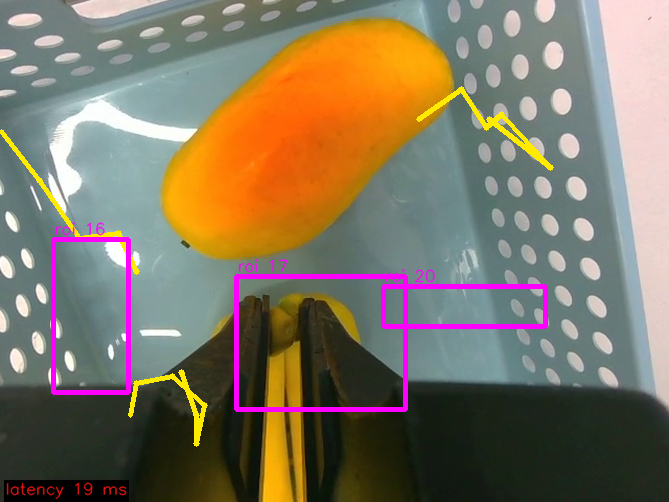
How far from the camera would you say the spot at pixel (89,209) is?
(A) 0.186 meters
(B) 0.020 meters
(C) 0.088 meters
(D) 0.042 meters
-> (A)
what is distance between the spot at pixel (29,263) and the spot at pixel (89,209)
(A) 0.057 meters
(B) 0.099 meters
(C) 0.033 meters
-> (C)
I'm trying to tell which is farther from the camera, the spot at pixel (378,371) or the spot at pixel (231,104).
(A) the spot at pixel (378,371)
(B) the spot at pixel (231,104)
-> (B)
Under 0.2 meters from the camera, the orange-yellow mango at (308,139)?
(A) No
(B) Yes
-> (B)
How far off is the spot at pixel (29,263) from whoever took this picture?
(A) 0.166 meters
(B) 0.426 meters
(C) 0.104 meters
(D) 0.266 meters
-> (A)
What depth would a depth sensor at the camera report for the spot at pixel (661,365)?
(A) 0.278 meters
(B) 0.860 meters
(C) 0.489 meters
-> (A)
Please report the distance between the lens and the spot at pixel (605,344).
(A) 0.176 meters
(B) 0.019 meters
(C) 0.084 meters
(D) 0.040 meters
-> (A)
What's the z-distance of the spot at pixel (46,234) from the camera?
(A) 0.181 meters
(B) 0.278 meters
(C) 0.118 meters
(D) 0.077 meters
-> (A)
